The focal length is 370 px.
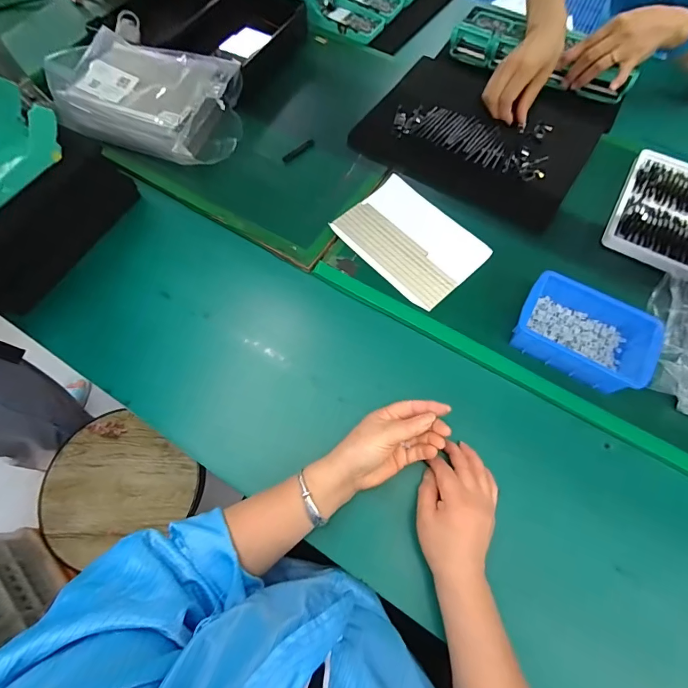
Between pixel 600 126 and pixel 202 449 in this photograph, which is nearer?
pixel 202 449

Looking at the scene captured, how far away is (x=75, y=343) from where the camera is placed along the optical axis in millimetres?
489

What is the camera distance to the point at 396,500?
0.44m

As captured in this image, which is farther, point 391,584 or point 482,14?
point 482,14

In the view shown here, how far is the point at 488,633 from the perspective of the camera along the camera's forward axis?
34.2 centimetres

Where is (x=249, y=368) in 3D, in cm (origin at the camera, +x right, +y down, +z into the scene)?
(-14.1, 3.6, 55.6)

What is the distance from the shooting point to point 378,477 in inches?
16.02

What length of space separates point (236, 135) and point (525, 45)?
0.48 m

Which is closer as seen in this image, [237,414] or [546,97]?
[237,414]

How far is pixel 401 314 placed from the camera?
0.55 meters

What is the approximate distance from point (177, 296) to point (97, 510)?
43.4cm

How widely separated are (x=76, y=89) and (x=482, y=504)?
0.81 meters

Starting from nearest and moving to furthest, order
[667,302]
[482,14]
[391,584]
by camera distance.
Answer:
[391,584] → [667,302] → [482,14]

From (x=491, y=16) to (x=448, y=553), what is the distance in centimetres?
97.9

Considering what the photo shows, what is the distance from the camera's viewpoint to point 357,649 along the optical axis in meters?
0.28

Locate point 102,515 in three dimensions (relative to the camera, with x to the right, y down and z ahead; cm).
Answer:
(-42.7, 30.3, 65.9)

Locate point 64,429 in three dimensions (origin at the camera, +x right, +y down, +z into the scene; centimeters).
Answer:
(-57.2, 17.4, 76.3)

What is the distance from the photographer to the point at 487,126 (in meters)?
0.61

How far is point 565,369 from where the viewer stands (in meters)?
0.46

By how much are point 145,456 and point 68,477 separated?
0.456 feet

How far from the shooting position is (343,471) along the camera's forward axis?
1.274 ft

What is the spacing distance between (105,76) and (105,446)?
2.084 ft

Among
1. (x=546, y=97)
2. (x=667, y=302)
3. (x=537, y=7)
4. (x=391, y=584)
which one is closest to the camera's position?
(x=391, y=584)
